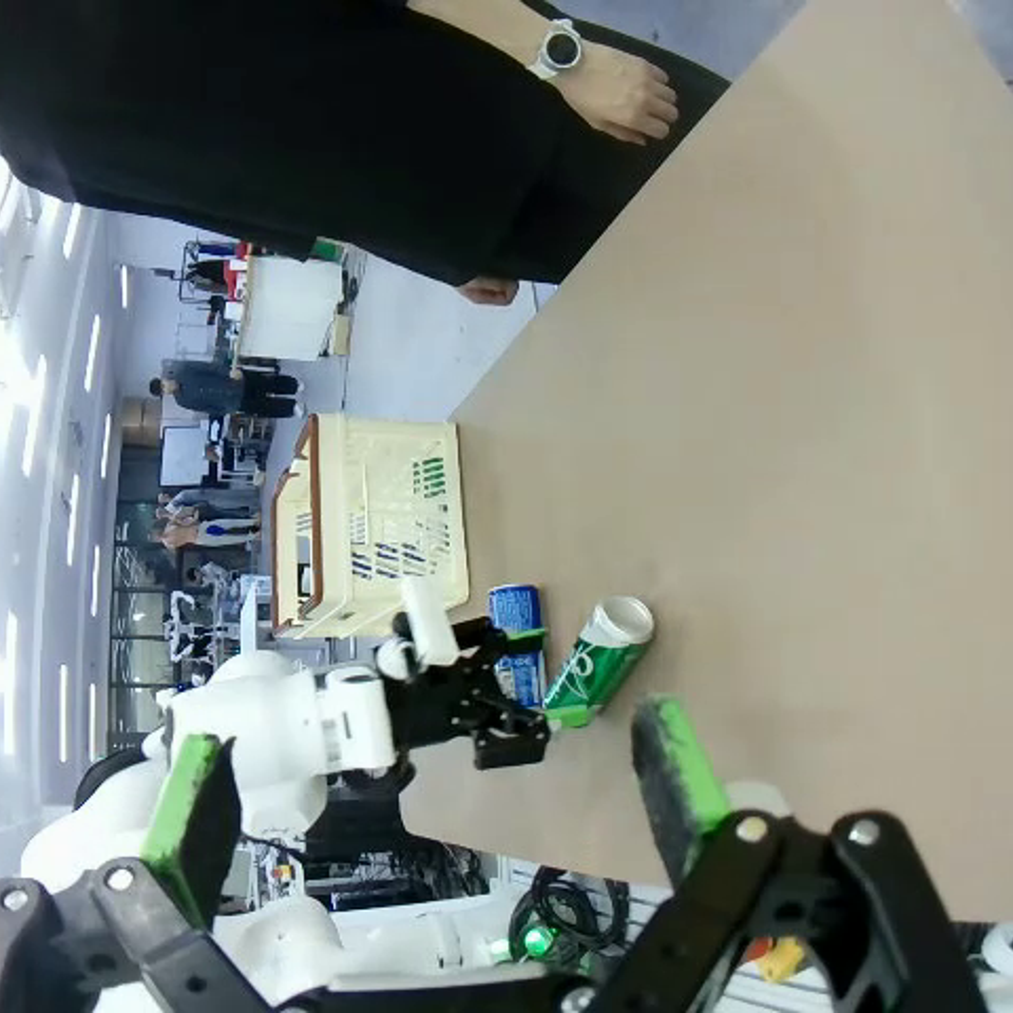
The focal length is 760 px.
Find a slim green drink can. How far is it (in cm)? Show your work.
Location: (619, 632)
Edges: (574, 648), (625, 677)
Size in the image = sqrt((625 - 574)^2 + (677 - 648)^2) = 59 px
Real size: about 4.9 cm
Distance from the camera = focal length * real size / size in the image = 760 * 4.9 / 59 = 63.1 cm
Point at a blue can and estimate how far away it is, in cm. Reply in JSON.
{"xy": [515, 602], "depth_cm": 77.4}
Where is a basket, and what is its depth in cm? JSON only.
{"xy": [366, 511], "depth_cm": 95.6}
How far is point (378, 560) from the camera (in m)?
0.95
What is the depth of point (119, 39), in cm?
53.7
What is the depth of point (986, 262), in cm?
31.9
